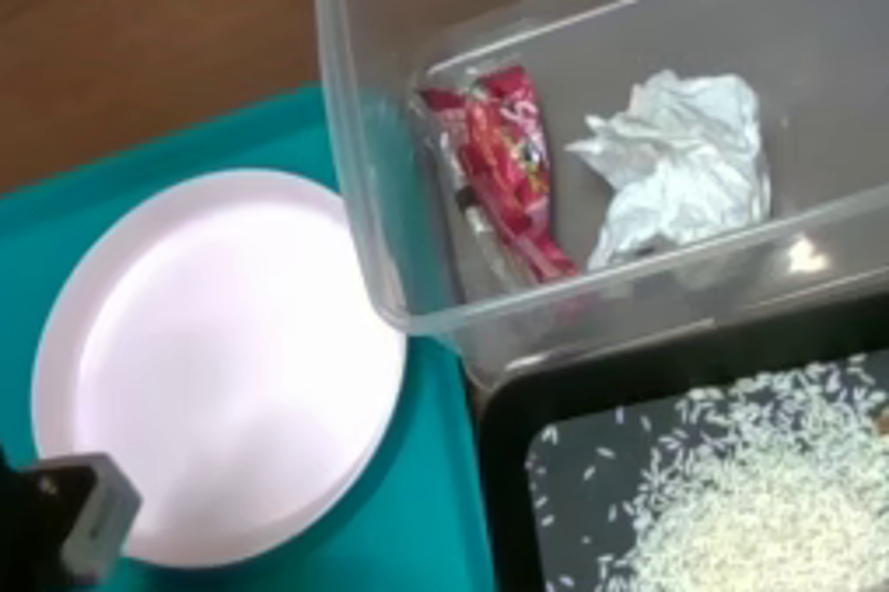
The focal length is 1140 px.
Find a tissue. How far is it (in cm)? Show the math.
Pixel: (673, 152)
Edge pixels: (605, 174), (760, 147)
Span in the image = sqrt((760 - 605)^2 + (174 - 147)^2) = 157 px
Real span ≈ 6.6 cm
Distance from the camera = focal length * real span / span in the image = 1140 * 6.6 / 157 = 47.9 cm
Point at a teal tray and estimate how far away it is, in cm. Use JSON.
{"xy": [376, 576], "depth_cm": 48.1}
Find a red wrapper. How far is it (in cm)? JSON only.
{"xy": [495, 131], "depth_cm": 50.9}
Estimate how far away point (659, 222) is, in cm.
44.2
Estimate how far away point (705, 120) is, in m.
0.467
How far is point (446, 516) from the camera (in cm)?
48.1
